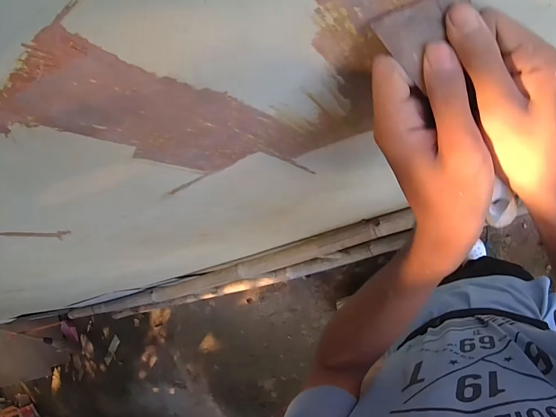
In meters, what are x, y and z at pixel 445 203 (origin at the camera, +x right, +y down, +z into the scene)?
(0.092, -0.003, 0.176)

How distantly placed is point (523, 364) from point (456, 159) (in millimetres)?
259

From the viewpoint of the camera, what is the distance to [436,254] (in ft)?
0.674

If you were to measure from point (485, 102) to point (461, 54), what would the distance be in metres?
0.029

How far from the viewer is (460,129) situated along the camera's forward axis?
0.162 metres

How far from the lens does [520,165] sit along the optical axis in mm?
163

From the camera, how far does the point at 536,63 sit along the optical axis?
135mm

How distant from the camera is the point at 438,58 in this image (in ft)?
0.517

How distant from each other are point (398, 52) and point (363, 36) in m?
0.027

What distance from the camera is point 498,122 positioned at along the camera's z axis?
0.153m

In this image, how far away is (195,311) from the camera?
212.8 cm

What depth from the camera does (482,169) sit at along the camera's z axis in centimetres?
16.4

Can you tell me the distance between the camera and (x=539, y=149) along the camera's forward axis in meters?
0.151

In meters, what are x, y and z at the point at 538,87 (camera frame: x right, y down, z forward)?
(0.135, -0.068, 0.139)

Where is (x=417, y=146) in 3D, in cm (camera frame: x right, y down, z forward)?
(7.5, -3.4, 17.6)
